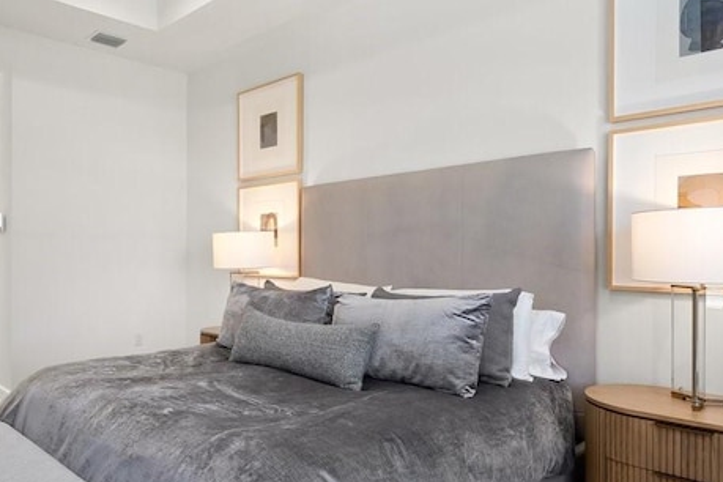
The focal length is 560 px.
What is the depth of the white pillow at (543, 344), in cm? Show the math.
Endpoints: (548, 310), (548, 380)
Actual span: about 31.4 cm
Span in pixels = 380 - 310 = 70 px
Distance from the camera = focal length * actual span / span in pixels = 560 * 31.4 / 70 = 251.2 cm
